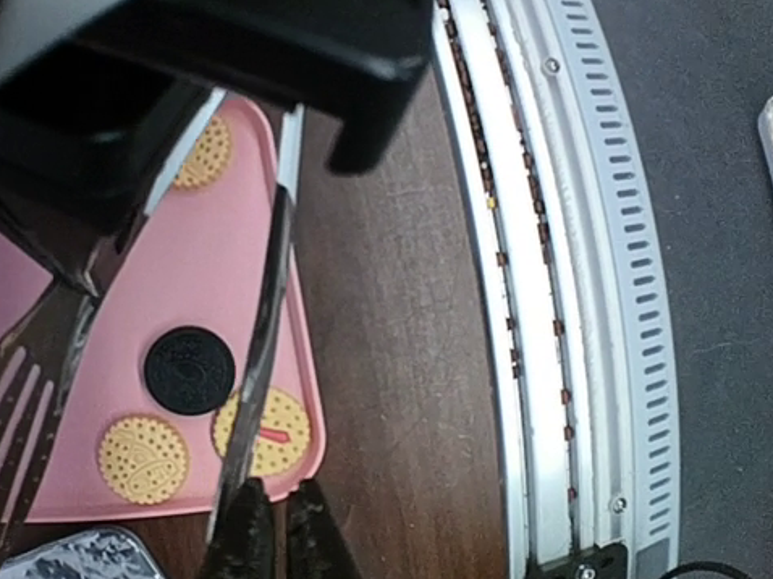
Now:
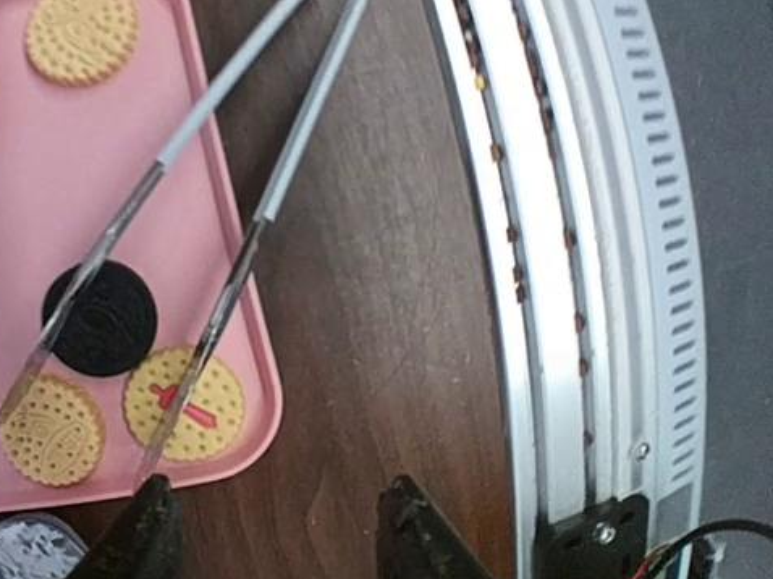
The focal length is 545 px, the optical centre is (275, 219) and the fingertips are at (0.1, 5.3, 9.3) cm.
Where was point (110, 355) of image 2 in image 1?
[199, 398]
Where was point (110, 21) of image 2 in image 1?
[211, 143]
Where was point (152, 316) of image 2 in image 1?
[232, 368]
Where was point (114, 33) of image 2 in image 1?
[213, 152]
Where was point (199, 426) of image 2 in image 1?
[276, 443]
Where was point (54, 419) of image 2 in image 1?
[148, 448]
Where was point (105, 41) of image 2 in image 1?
[207, 158]
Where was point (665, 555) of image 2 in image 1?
out of view
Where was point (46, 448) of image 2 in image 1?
[138, 471]
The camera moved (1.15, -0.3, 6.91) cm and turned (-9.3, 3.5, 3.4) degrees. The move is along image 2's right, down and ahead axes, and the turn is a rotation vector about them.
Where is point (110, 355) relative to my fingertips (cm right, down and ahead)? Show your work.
Same point in image 1: (199, 398)
Lens distortion: too large to triangulate
Depth: about 19.9 cm
Right of the camera: about -6.3 cm
Down from the camera: about 5.2 cm
Offset = (right, down, depth) - fingertips = (-6.3, 5.2, 19.9) - (0.1, 5.3, 9.3) = (-6.4, -0.1, 10.6) cm
Would the fingertips close on that exact spot? no
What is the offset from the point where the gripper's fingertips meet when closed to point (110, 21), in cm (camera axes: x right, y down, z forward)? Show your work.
Same point in image 1: (211, 143)
Lens distortion: too large to triangulate
Depth: about 20.0 cm
Right of the camera: about -6.5 cm
Down from the camera: about -7.9 cm
Offset = (right, down, depth) - fingertips = (-6.5, -7.9, 20.0) - (0.1, 5.3, 9.3) = (-6.6, -13.2, 10.7) cm
Would the fingertips close on that exact spot? no
